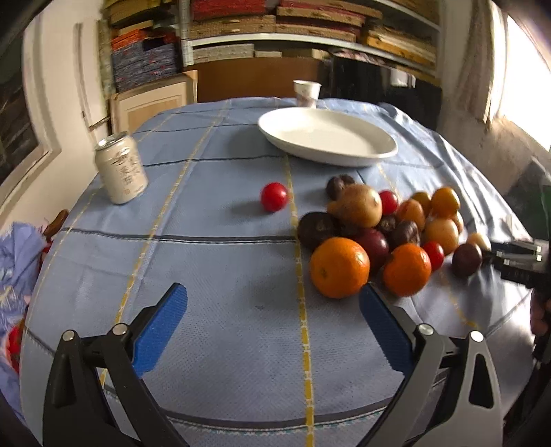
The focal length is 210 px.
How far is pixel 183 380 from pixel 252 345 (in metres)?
0.059

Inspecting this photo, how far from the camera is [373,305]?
89 millimetres

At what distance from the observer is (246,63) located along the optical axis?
1.034 m

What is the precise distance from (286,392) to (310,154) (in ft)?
0.893

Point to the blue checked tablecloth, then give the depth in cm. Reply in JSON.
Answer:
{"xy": [214, 268], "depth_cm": 18.4}

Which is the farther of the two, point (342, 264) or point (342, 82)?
point (342, 82)

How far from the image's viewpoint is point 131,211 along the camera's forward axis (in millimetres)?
238

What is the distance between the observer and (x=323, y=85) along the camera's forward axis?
1.136m

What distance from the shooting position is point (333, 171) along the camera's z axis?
298mm

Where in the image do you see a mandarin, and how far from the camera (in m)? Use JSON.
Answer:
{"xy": [406, 270], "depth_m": 0.139}

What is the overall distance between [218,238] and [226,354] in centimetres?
11.6

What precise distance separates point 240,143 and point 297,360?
35.0 centimetres

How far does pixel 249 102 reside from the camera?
0.582 m

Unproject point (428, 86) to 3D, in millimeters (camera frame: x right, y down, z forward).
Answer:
(1163, -1055, 991)

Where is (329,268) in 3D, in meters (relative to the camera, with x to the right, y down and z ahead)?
(0.040, 0.029, 0.145)

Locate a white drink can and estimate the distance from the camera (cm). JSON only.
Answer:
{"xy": [120, 169], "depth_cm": 21.5}

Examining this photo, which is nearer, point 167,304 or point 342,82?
point 167,304

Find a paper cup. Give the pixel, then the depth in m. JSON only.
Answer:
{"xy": [306, 92], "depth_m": 0.493}

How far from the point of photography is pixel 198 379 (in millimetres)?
113

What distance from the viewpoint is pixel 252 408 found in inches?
3.85

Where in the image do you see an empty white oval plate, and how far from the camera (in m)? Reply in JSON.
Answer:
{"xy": [327, 137], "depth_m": 0.382}
